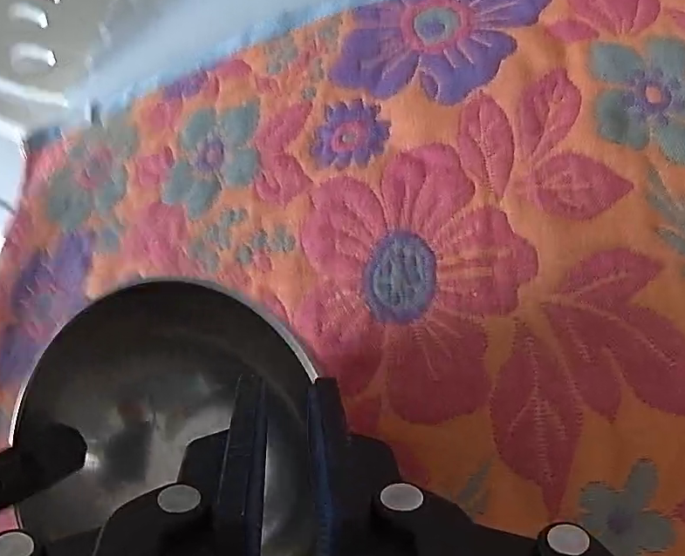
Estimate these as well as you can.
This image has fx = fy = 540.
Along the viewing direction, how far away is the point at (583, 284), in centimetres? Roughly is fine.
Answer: approximately 16 centimetres
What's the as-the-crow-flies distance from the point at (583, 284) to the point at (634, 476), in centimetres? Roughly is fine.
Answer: approximately 6 centimetres
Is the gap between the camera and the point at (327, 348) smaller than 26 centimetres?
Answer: yes
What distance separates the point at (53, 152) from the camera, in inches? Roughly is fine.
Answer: approximately 15 inches
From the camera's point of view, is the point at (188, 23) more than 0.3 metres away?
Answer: yes
